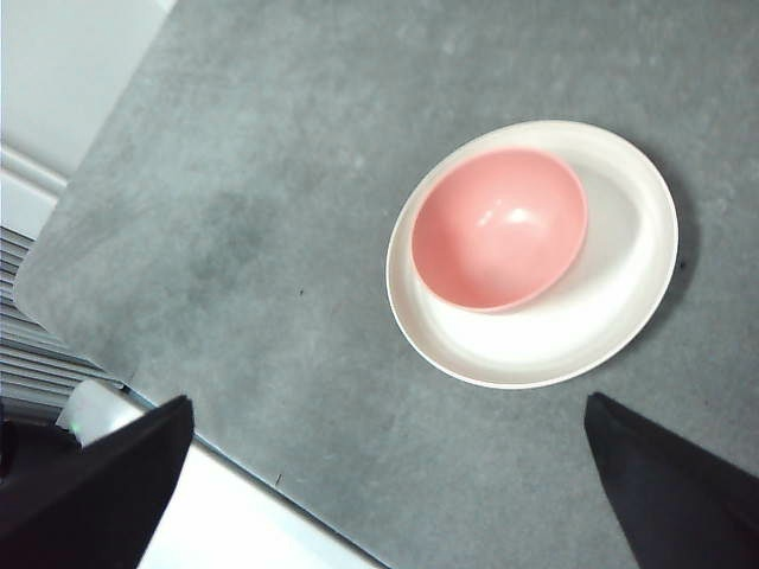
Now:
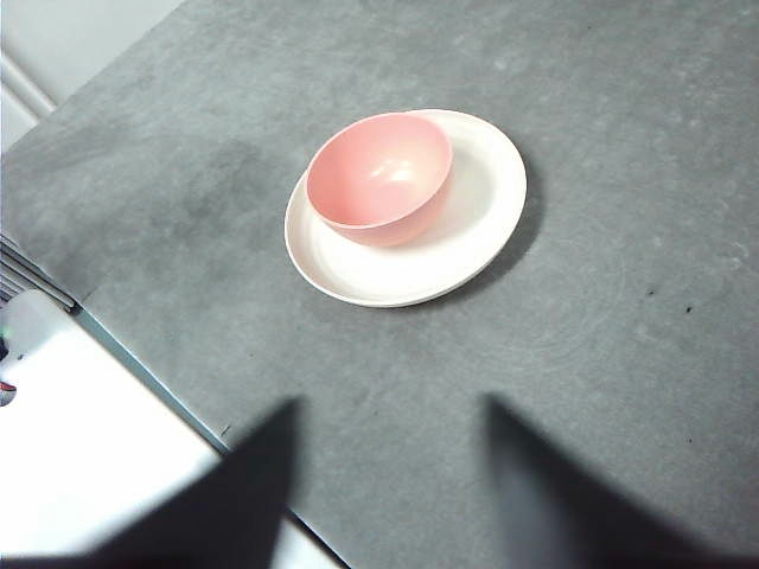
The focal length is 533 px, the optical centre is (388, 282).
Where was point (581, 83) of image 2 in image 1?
[531, 46]
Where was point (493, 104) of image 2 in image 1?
[450, 92]
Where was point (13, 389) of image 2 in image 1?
hidden
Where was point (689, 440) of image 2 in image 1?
[703, 403]
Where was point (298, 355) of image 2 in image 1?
[324, 393]
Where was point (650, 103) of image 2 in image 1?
[604, 50]
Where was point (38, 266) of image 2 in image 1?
[84, 358]
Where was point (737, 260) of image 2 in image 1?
[720, 203]
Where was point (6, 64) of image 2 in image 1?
[8, 155]
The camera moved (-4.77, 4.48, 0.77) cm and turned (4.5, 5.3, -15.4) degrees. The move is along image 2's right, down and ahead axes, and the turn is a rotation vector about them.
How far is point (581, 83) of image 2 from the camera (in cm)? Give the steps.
Same point in image 1: (531, 46)
Lens distortion: small
With the camera's turn undone = (531, 46) rotated by (-4.5, -5.3, 15.4) degrees = (525, 136)
Disparity in x = 525 - 581 = -56 px
Pixels from centre = 525 - 388 = 137 px
Depth = (focal length * move right - pixels from centre * move ahead) / disparity = (533 * (-4.77) - 137 * 0.77) / (-56) = (-2542.41 - 105.49) / (-56) = -2647.9 / (-56) = 47.3 cm
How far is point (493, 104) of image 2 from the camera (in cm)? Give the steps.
Same point in image 1: (450, 92)
Lens distortion: small
With the camera's turn undone = (450, 92) rotated by (-4.5, -5.3, 15.4) degrees = (441, 155)
Disparity in x = 441 - 493 = -52 px
Pixels from centre = 441 - 388 = 53 px
Depth = (focal length * move right - pixels from centre * move ahead) / disparity = (533 * (-4.77) - 53 * 0.77) / (-52) = (-2542.41 - 40.81) / (-52) = -2583.22 / (-52) = 49.7 cm
